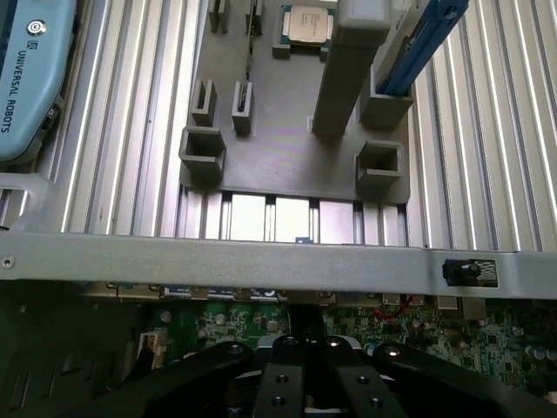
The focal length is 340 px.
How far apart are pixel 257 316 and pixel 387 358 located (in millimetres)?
174

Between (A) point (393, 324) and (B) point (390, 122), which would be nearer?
(A) point (393, 324)

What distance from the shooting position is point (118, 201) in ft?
0.999

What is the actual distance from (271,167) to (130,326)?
6.73 inches

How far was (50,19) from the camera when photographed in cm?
32.6

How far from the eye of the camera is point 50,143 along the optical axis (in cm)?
31.6

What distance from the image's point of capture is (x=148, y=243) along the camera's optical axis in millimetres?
123

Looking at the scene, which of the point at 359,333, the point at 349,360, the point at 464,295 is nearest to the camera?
the point at 349,360

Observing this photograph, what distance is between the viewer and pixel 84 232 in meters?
0.293

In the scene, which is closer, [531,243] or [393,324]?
[393,324]

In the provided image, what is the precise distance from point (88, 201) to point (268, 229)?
16.2 cm

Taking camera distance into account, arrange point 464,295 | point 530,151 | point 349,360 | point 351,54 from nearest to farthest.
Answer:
point 349,360 → point 464,295 → point 351,54 → point 530,151

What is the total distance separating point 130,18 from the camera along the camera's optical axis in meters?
0.360

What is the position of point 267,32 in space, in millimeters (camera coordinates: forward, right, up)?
(345, -10, 183)

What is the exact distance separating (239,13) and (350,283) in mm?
330

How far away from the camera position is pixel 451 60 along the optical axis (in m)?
0.354

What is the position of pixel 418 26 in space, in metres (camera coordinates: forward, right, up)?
(0.225, 0.093, 0.124)

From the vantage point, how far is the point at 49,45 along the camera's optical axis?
318 mm

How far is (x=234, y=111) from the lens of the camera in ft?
0.972

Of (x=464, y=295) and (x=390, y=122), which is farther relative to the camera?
(x=390, y=122)

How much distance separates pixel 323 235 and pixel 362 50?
0.152 m

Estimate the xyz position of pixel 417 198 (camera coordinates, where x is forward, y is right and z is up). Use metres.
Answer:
(0.314, 0.128, 0.014)

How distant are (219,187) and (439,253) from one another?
0.215 metres
